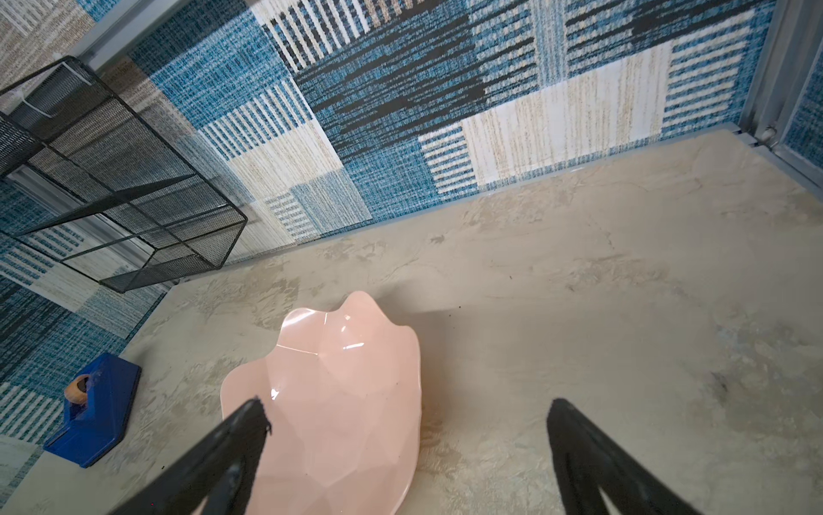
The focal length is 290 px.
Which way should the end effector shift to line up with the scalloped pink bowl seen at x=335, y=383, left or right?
left
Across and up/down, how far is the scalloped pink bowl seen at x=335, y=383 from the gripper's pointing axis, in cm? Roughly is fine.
left: 9 cm / down: 20 cm
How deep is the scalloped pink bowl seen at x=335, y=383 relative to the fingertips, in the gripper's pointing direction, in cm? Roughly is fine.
around 18 cm
